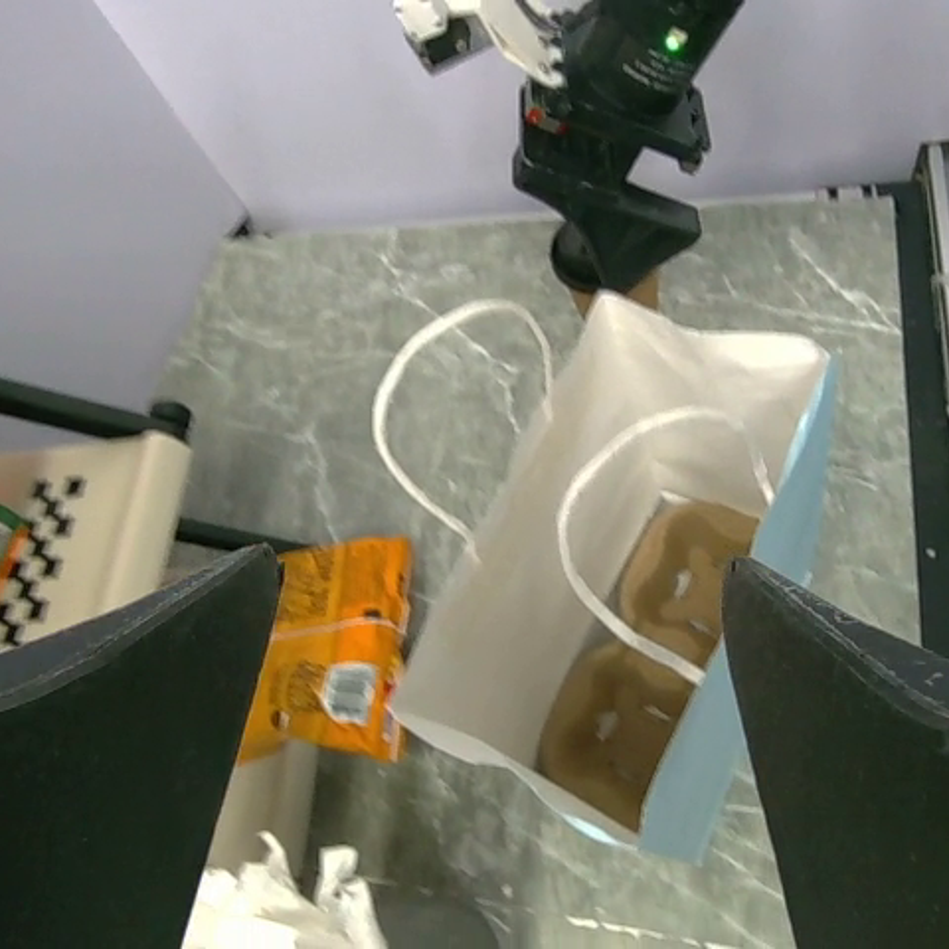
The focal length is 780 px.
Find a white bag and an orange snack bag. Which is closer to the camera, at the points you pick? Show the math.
White bag: pixel (659, 410), depth ≈ 40.4 cm
Orange snack bag: pixel (335, 653), depth ≈ 53.9 cm
Compare the depths: 40.4 < 53.9
Answer: white bag
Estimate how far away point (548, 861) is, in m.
0.505
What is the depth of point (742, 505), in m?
0.524
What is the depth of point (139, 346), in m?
0.775
